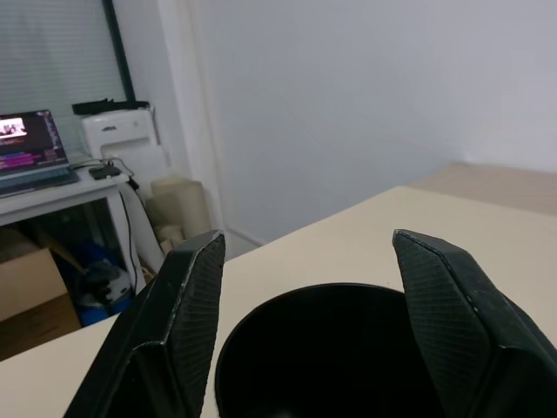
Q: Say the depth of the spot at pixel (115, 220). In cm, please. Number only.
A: 100
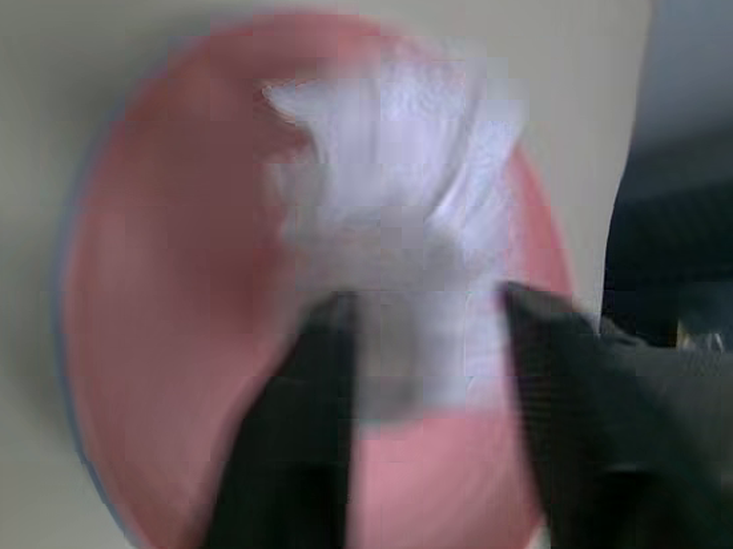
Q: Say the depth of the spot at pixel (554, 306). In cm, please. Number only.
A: 9
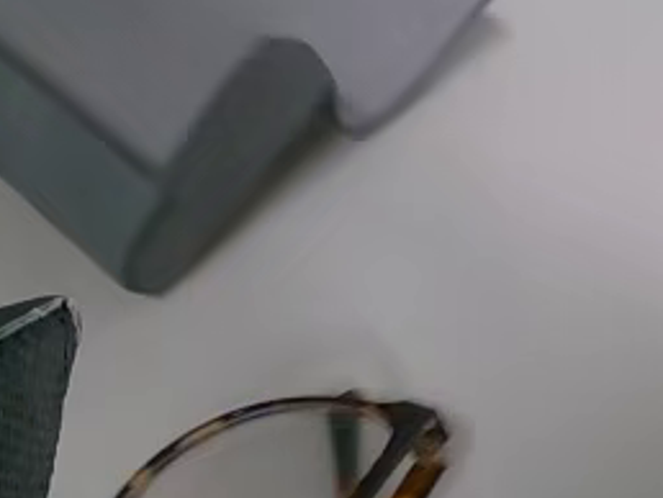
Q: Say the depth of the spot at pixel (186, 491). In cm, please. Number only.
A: 18
